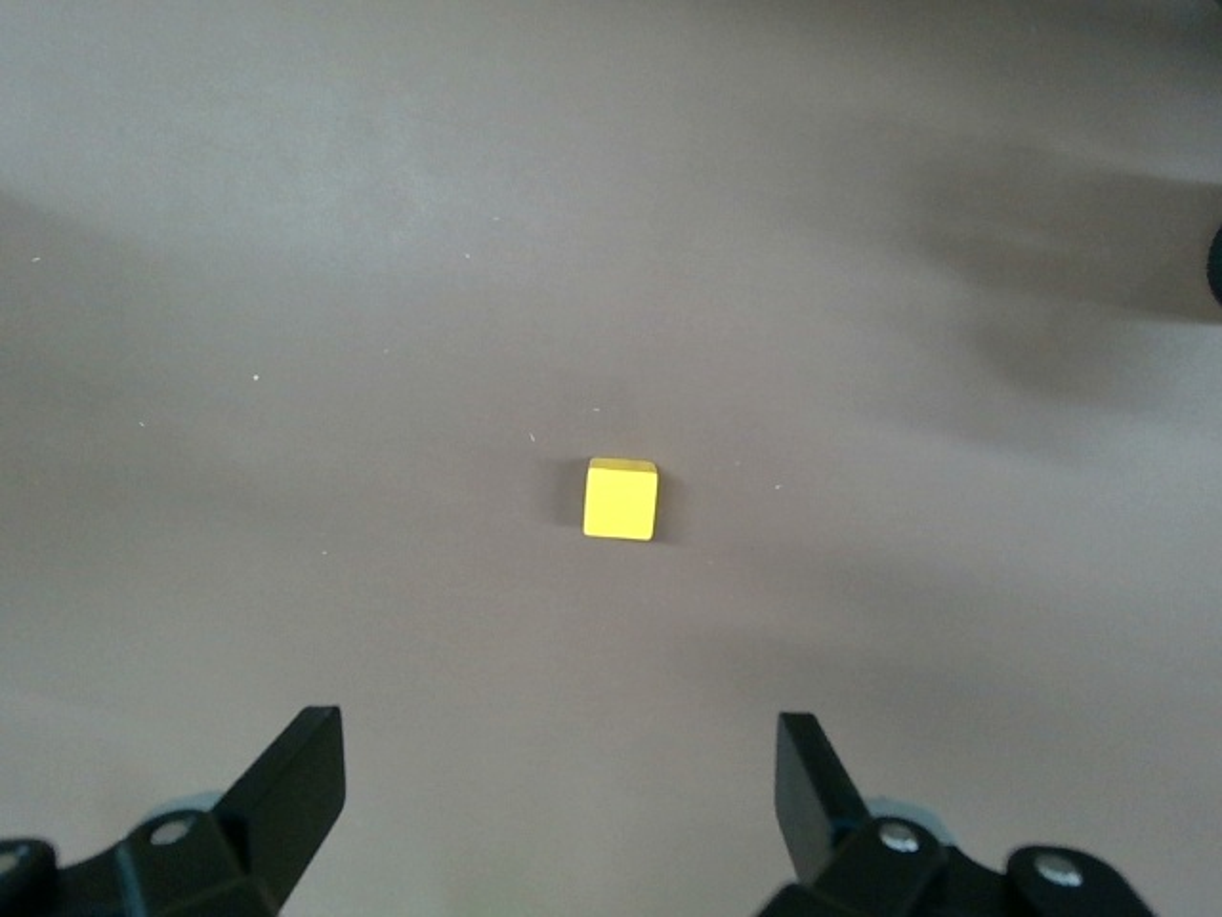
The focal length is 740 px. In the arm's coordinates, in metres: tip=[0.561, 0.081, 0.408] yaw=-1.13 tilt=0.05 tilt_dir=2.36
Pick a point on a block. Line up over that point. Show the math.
Block: pixel (621, 486)
Going straight down, the gripper lands at: (620, 477)
Error right in the image ≈ 0.001 m
Error up in the image ≈ -0.006 m
Image right, in the arm's axes = (cos(yaw), sin(yaw)) = (cos(-1.13), sin(-1.13)) = (0.427, -0.904)
Image up, in the arm's axes = (-sin(yaw), cos(yaw)) = (0.904, 0.427)
Move = error right × image right + error up × image up = 0.001 × (0.427, -0.904) + (-0.006) × (0.904, 0.427) = (-0.005, -0.003) m
Goal = tip + move = (0.561, 0.081) + (-0.005, -0.003) = (0.556, 0.078) m
Distance to move = √((-0.005)² + (-0.003)²) = 0.006 m
Already lined up (within 0.02 m)? 0.006 < 0.02, so yes
